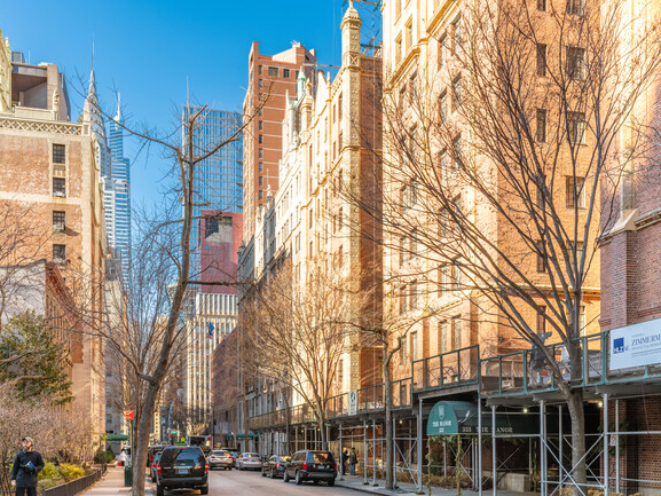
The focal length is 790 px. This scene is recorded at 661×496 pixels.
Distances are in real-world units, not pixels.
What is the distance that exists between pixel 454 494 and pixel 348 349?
19407 mm

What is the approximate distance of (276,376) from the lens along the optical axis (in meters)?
54.0

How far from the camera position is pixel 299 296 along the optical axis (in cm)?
4651

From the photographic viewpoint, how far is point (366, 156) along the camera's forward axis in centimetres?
5370

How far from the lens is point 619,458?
22550 mm

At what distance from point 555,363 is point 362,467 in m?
30.6

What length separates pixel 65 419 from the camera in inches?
1334

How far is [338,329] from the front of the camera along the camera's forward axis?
45.7 metres

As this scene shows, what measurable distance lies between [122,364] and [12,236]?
19.2 metres

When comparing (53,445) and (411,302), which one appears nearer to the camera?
(53,445)

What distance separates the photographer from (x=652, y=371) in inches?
682

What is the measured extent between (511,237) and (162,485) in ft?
56.7

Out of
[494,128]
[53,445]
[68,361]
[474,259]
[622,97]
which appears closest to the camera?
[494,128]

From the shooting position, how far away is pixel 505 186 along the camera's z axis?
105ft

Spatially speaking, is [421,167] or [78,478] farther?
[78,478]

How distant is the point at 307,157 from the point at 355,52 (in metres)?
15.4

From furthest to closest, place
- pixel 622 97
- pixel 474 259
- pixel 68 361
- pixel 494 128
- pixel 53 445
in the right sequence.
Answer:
1. pixel 68 361
2. pixel 474 259
3. pixel 53 445
4. pixel 622 97
5. pixel 494 128

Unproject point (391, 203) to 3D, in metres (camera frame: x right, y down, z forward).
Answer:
(1.49, -1.10, 19.40)

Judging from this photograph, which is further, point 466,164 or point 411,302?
point 411,302

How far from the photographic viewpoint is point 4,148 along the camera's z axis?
65.0 m

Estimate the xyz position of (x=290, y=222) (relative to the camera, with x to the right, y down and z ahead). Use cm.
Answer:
(-393, -247, 7739)

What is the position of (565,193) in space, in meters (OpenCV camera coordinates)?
(10.10, -2.37, 34.13)

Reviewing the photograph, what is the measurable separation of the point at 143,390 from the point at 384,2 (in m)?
29.8
